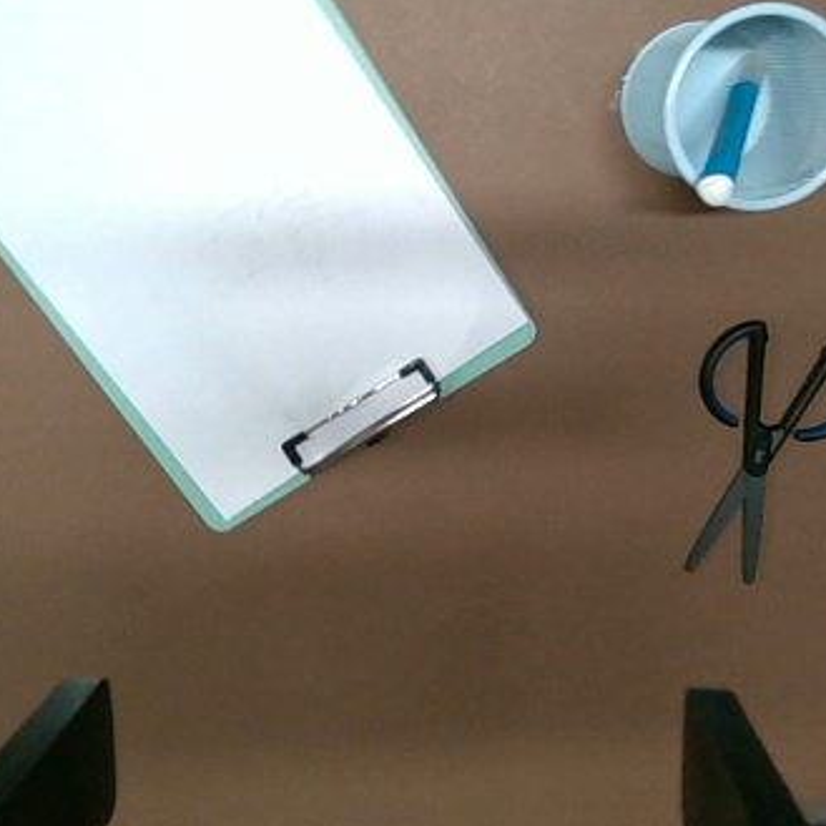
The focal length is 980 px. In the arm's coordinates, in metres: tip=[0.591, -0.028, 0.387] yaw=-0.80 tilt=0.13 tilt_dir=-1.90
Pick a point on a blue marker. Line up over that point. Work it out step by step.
Blue marker: pixel (739, 134)
Spot straight below the gripper: (402, 308)
Gap right in the image ≈ 0.157 m
Gap up in the image ≈ 0.093 m
Image right, in the arm's axes = (cos(yaw), sin(yaw)) = (cos(-0.80), sin(-0.80)) = (0.697, -0.717)
Image up, in the arm's axes = (-sin(yaw), cos(yaw)) = (0.717, 0.697)
Move = gap right · image right + gap up · image up = 0.157 · (0.697, -0.717) + 0.093 · (0.717, 0.697) = (0.176, -0.048) m
New position = tip + move = (0.591, -0.028) + (0.176, -0.048) = (0.767, -0.076) m
Distance to move = √(0.176² + (-0.048)²) = 0.182 m
Lined up before moving (within 0.02 m)? 0.182 ≥ 0.02, so no
